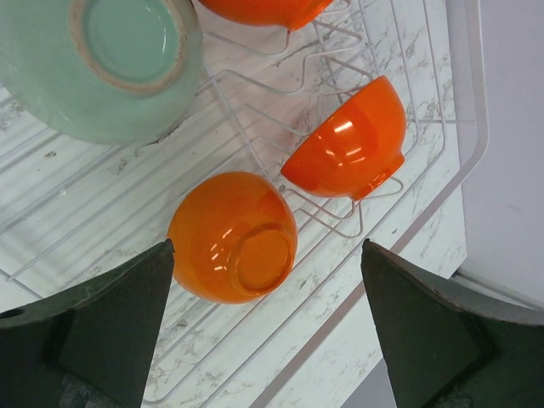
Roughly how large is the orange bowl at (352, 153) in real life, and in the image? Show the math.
True size ≈ 9.2 cm
Opposite edges: (310, 192), (402, 107)
Size in pixels = √((402 - 310)² + (192 - 107)²) = 125 px
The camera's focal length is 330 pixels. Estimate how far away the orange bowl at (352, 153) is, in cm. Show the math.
Depth = focal length · true size / size in pixels = 330 · 9.2 / 125 = 24.3 cm
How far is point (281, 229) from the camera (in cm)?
25.3
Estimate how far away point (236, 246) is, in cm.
23.6
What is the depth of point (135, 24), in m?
0.156
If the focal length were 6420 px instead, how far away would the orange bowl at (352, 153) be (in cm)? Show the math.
Depth = focal length · true size / size in pixels = 6420 · 9.2 / 125 = 472.5 cm
